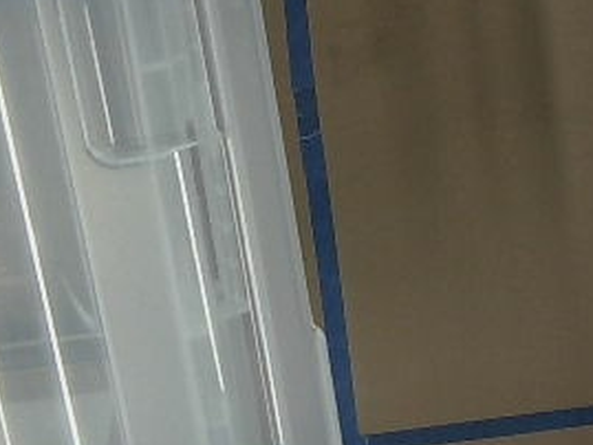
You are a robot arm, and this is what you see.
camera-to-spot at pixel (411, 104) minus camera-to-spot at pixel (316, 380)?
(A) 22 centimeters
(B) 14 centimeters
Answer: B
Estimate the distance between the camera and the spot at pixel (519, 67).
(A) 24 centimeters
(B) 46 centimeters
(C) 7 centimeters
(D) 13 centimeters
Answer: B
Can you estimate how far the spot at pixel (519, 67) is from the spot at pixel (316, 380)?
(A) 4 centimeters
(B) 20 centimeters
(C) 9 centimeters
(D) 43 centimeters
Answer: B
